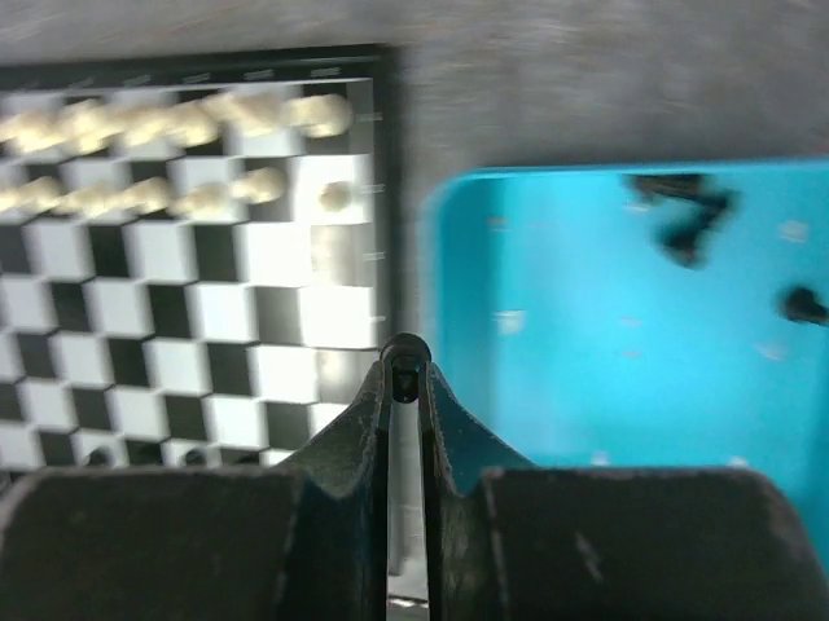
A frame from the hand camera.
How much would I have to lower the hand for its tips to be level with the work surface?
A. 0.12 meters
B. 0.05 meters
A
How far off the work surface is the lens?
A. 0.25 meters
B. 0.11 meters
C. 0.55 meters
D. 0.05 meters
A
